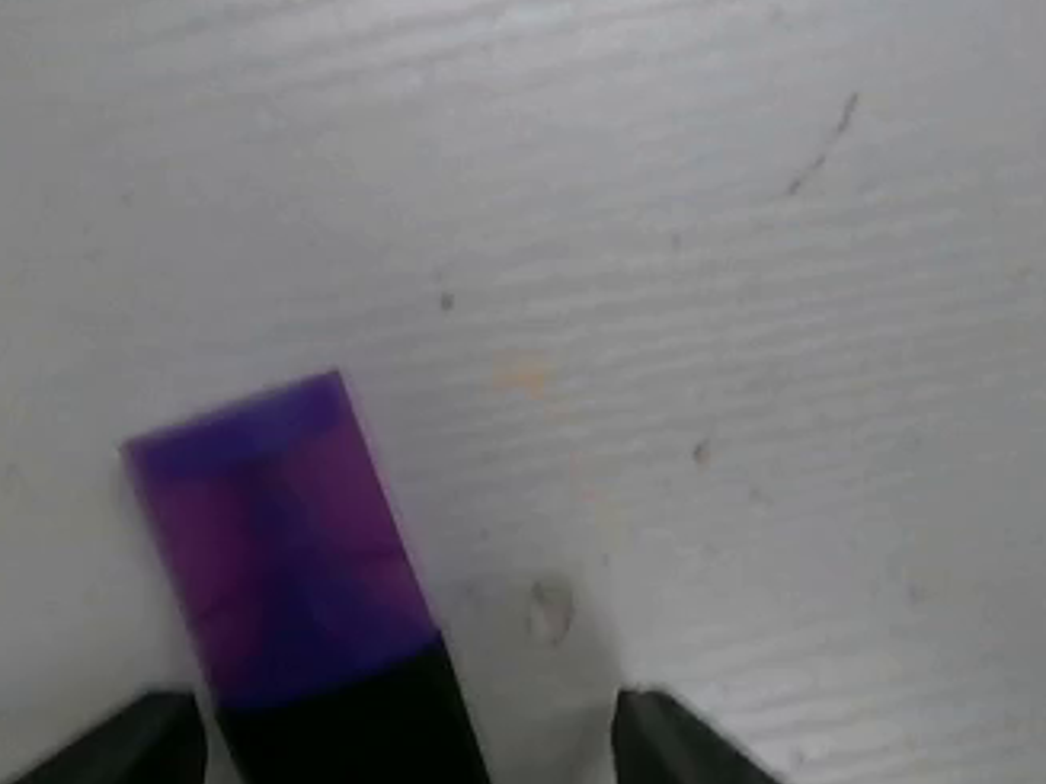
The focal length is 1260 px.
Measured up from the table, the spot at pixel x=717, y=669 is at 0 cm.
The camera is 15 cm above the table.
